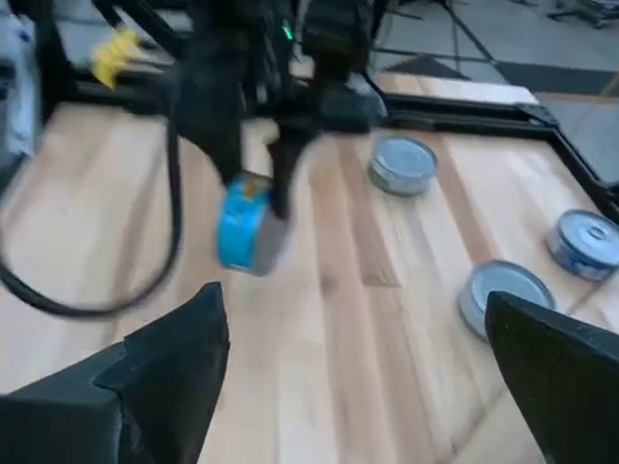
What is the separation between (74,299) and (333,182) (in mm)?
311

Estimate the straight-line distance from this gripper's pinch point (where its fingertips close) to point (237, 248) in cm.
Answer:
21.9

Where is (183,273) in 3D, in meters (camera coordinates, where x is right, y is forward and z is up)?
(-0.121, 0.408, -0.040)

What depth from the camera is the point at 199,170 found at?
1.690ft

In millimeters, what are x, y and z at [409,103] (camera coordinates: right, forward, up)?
(162, 671, 207)

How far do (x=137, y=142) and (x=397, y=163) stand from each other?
330 mm

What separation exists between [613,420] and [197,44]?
0.919 ft

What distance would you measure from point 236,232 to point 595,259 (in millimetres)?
400

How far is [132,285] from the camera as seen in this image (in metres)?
0.393

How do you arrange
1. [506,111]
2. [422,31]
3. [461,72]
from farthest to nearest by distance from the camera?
1. [422,31]
2. [461,72]
3. [506,111]

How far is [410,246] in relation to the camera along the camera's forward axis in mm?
473

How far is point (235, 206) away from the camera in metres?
0.314

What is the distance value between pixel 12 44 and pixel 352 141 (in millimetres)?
425

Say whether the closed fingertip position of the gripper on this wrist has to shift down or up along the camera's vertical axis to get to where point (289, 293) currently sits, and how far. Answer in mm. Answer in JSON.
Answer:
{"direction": "down", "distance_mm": 40}

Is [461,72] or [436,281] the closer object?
[436,281]

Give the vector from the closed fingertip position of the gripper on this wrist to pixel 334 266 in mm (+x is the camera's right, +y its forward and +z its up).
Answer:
(12, 331, -17)

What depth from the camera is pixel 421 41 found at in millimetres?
3165

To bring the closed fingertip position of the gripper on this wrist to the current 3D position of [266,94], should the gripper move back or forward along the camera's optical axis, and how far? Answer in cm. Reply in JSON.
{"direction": "forward", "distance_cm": 16.3}

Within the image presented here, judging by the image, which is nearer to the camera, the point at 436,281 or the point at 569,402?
the point at 569,402

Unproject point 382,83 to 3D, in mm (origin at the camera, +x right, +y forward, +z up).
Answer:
(126, 721, 257)

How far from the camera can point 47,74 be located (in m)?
0.528

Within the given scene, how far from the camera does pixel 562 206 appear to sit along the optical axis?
55.9cm

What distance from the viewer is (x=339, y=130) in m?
0.281

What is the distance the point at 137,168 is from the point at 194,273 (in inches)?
6.89

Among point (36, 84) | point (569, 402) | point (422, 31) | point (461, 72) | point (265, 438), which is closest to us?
point (569, 402)

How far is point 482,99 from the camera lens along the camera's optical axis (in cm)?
72.5

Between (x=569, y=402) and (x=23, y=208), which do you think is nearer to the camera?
(x=569, y=402)
